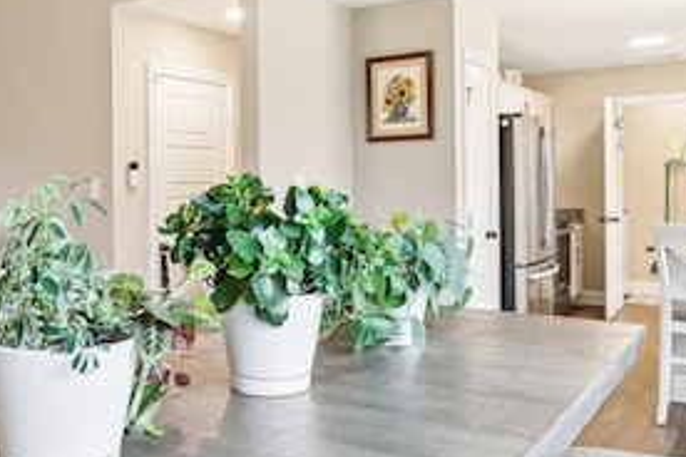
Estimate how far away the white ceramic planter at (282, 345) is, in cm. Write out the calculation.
Opposite edges: (220, 321), (322, 321)
True size ≈ 15.4 cm
Size in pixels = 322 - 220 = 102 px
Focal length ≈ 800 px
Distance = focal length × true size / size in pixels = 800 × 15.4 / 102 = 120.8 cm
